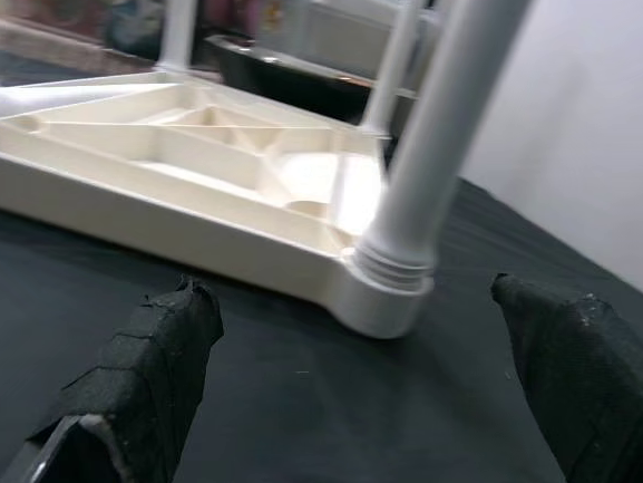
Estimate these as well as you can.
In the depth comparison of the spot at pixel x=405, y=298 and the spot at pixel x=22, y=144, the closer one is the spot at pixel x=405, y=298.
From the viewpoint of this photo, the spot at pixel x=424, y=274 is 25.3 centimetres away.
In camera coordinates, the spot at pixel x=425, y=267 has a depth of 25.2 centimetres.
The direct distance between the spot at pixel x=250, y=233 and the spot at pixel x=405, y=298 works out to 9.7 centimetres.
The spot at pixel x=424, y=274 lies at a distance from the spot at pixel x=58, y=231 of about 21.8 centimetres.
